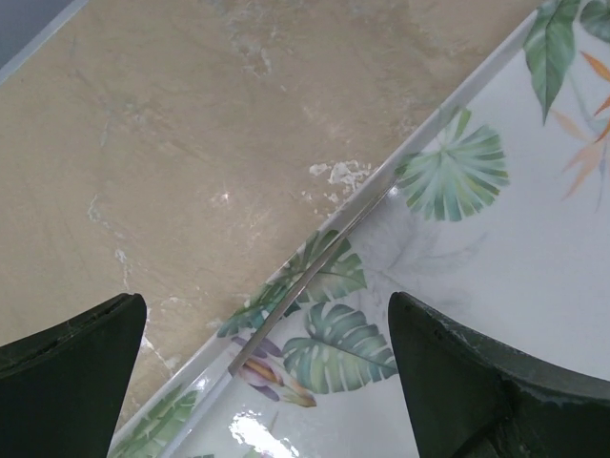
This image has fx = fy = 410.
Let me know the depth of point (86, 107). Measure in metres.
Close to 0.262 m.

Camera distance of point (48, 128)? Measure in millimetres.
That's 260 mm.

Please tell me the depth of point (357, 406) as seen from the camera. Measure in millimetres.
Maybe 249 mm.

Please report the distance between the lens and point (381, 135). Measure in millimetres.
Approximately 263 mm.

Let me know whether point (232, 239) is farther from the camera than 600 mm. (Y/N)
N

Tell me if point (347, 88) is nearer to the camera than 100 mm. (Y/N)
N

